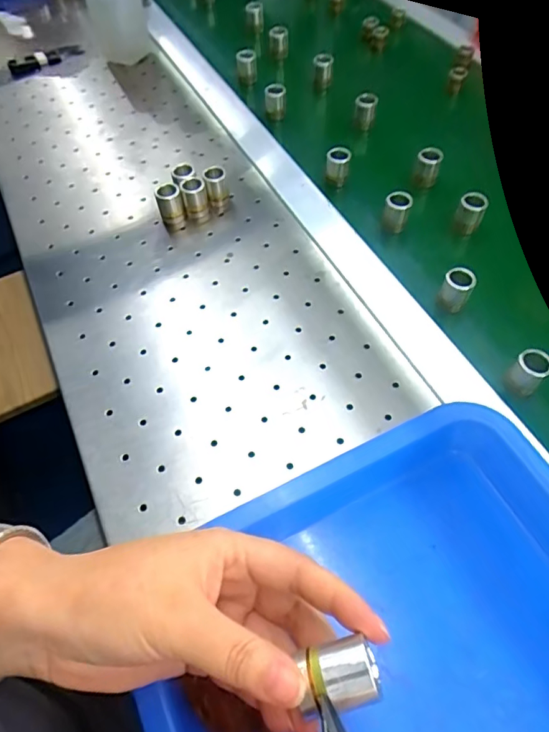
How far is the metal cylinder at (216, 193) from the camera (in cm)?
46.1
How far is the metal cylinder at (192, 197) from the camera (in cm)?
45.6
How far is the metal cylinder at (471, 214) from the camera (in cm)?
44.4
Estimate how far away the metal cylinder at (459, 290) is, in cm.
39.4
